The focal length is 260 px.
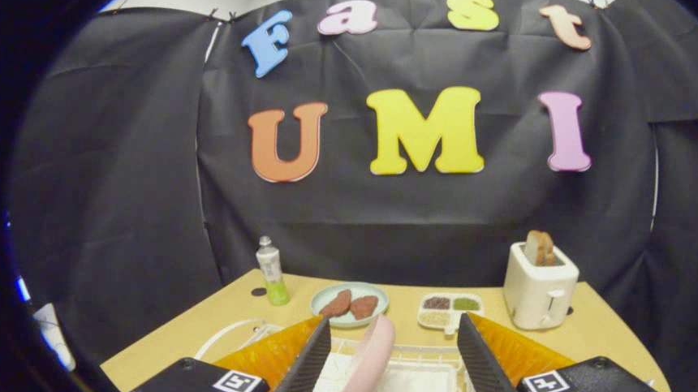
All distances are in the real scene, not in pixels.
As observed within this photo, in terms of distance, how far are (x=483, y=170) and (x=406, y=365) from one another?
637 mm

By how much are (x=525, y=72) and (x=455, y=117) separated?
1.072 ft

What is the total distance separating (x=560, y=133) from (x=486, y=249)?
1.666ft

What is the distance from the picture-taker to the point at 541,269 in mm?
393

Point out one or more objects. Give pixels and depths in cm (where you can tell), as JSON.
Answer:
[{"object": "small bottle", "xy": [271, 269], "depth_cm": 63.1}, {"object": "pink plate", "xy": [363, 373]}]

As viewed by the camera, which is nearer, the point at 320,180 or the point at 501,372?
the point at 501,372

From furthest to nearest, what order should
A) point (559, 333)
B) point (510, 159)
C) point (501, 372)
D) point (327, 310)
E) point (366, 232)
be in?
point (366, 232) → point (510, 159) → point (327, 310) → point (559, 333) → point (501, 372)

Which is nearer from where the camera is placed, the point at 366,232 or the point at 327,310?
the point at 327,310

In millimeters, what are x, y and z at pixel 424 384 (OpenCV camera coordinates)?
(104, 348, 301)

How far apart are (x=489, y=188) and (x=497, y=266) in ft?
0.959

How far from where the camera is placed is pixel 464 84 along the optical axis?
0.691 metres

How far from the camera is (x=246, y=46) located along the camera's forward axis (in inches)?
34.57

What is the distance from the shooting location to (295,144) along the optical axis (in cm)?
86.5

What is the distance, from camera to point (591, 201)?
0.581 meters

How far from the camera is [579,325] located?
0.345 m

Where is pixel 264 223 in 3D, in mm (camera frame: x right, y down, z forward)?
(-316, 110, 936)

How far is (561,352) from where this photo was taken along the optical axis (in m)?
0.284

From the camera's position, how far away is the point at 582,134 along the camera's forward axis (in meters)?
0.571
